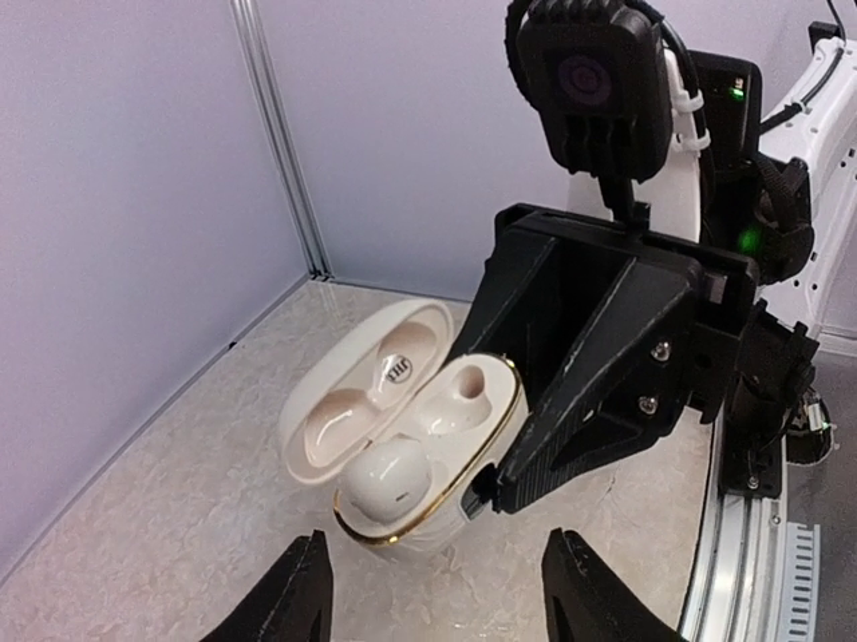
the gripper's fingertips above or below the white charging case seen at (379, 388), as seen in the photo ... Below.
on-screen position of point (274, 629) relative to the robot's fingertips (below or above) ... Below.
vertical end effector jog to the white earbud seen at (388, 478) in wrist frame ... 2 cm up.
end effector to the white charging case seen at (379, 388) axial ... 3 cm.
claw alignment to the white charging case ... 1 cm left and 3 cm up.
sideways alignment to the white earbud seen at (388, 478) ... 1 cm left.
